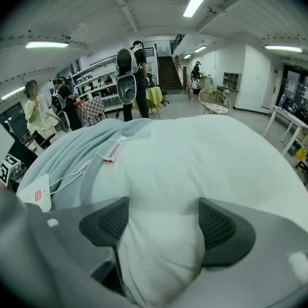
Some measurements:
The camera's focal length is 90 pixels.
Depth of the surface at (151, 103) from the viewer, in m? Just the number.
1.80
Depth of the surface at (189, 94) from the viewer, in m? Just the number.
2.95
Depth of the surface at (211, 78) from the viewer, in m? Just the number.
3.16
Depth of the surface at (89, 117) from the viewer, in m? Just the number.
1.83
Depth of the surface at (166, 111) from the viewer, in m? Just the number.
2.50
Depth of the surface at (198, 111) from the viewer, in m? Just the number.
2.32
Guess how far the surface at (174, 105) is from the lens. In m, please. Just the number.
2.86
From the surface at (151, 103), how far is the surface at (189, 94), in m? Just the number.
2.18
